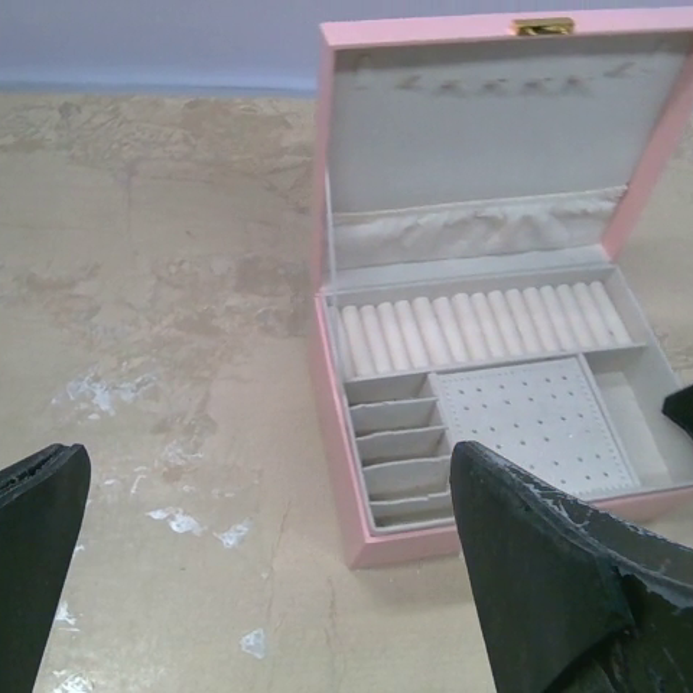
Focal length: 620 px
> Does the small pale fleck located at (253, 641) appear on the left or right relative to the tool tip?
Left.
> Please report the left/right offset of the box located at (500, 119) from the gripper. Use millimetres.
125 millimetres right.
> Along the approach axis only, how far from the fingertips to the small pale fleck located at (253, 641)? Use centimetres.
About 4.7 centimetres.
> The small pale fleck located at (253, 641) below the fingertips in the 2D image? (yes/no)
Yes.
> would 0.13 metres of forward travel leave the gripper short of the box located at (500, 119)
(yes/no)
Yes.
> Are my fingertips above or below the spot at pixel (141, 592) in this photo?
Above.
